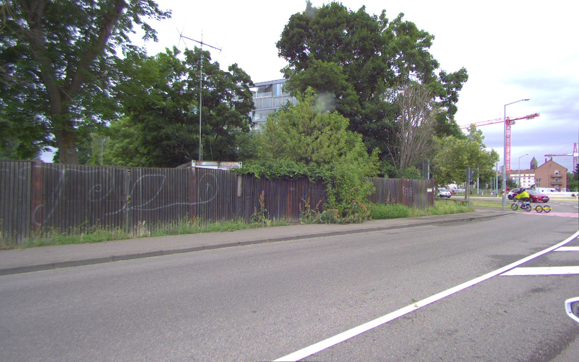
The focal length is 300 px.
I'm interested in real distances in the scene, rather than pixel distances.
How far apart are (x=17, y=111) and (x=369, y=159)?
1823 cm

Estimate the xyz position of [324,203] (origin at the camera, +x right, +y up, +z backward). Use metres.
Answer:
(1.46, -0.85, -13.03)

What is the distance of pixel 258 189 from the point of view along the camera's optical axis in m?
11.4

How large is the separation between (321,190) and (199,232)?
6.08 meters

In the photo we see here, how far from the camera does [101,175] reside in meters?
8.29

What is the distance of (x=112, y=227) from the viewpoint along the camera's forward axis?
336 inches

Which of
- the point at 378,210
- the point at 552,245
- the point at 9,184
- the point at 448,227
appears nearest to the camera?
the point at 9,184

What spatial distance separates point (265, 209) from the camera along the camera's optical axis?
1165cm

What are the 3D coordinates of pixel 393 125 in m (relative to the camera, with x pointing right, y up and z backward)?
(6.48, 3.57, -18.96)

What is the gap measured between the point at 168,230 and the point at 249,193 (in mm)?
3138

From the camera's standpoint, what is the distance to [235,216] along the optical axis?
10.9 meters

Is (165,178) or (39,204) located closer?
(39,204)

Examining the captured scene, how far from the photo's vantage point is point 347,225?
11.3m

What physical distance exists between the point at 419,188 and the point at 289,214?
32.4ft

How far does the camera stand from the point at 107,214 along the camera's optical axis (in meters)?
8.47

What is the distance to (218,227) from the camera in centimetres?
988

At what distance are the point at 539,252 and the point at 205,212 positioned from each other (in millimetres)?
9418

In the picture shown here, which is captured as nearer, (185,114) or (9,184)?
(9,184)

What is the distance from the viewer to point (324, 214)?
12.6m

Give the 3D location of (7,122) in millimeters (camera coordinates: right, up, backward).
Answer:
(-14317, 2955, -14939)

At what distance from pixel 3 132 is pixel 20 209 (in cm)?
1193

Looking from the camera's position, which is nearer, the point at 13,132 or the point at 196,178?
the point at 196,178

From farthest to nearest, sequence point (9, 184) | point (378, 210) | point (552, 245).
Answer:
point (378, 210) → point (552, 245) → point (9, 184)
